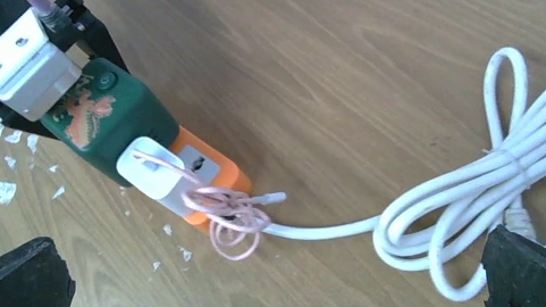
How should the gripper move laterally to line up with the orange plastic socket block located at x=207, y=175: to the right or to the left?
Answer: Left
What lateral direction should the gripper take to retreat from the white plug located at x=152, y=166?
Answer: Right
